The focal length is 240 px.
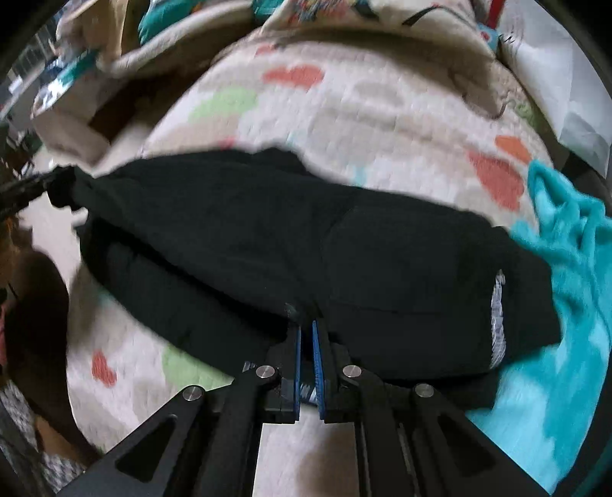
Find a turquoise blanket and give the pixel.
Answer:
(566,267)

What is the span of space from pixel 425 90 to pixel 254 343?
395 mm

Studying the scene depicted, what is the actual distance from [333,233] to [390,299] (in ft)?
0.193

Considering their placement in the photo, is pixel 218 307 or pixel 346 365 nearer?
pixel 346 365

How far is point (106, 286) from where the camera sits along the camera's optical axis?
0.173 m

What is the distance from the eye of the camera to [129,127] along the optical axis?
783mm

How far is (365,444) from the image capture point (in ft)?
0.147

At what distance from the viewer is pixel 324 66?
10.62 inches

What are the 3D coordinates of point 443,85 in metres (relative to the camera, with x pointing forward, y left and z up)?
(0.243, -0.226, 0.284)

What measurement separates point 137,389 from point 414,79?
53.2cm

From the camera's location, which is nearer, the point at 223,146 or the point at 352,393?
the point at 352,393

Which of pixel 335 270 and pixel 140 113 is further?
pixel 140 113

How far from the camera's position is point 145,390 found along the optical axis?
0.157 m

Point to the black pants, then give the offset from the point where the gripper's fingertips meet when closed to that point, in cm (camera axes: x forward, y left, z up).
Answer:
(268, 237), offset (2.6, 2.4, 5.4)

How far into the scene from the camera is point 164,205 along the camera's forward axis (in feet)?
0.546

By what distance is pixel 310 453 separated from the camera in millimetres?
142

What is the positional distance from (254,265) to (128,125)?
4.175 ft

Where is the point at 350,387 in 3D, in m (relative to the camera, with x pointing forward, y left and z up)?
(0.069, -0.016, -0.041)

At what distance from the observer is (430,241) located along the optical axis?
15.4cm

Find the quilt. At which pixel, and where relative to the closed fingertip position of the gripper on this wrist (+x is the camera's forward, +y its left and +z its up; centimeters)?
(382, 106), offset (11.1, -10.2, 23.7)
